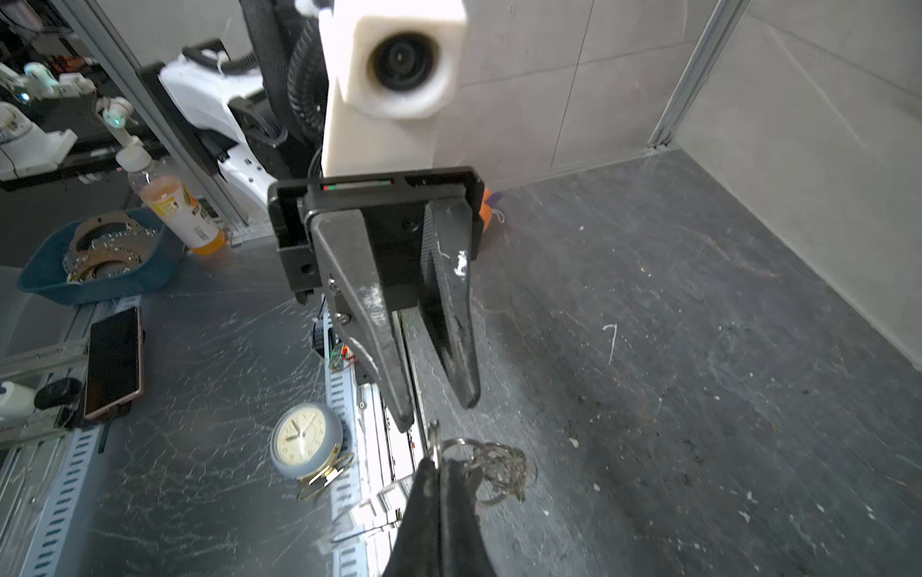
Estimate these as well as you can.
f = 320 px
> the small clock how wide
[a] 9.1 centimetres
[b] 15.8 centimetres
[a] 9.1 centimetres
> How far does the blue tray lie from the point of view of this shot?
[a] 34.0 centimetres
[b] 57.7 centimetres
[b] 57.7 centimetres
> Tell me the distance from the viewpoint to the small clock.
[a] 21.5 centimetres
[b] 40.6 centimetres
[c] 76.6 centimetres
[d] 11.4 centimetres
[b] 40.6 centimetres
